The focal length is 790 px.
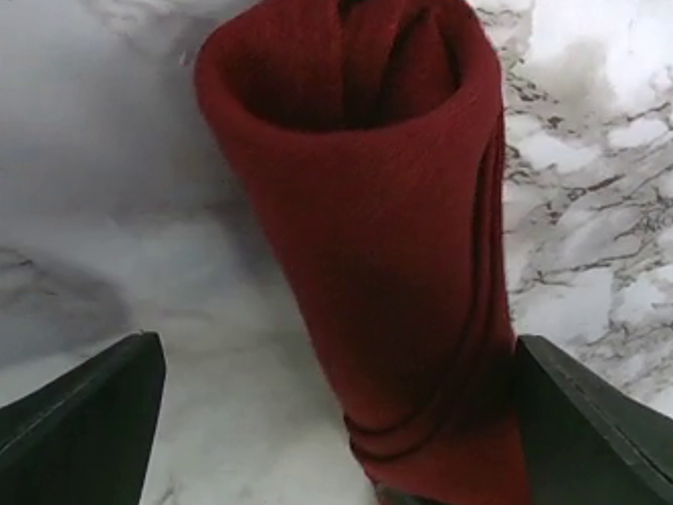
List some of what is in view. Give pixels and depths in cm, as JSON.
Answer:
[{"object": "napkin", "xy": [385, 225], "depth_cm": 13.2}]

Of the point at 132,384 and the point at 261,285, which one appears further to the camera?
the point at 261,285

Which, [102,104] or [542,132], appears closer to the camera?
[102,104]

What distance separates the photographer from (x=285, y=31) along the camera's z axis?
135 millimetres

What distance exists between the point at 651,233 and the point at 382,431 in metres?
0.130

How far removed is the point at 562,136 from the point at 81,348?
0.126 m

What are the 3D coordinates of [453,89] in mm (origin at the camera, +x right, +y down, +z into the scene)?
(21, -28, 138)

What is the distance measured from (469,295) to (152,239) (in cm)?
6.1

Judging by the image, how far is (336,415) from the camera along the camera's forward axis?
0.205 meters

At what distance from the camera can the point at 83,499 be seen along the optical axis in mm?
112

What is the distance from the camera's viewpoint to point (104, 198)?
0.144 meters

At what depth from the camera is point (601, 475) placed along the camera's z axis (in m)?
0.096

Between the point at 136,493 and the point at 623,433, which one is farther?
the point at 136,493

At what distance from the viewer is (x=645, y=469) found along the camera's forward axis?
0.083 meters

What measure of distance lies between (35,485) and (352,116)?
0.265 feet

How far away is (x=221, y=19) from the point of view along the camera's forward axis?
0.140 m

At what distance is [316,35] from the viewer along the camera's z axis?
136mm

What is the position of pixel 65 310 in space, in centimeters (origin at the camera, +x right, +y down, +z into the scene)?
(-5.1, 1.1, 15.0)
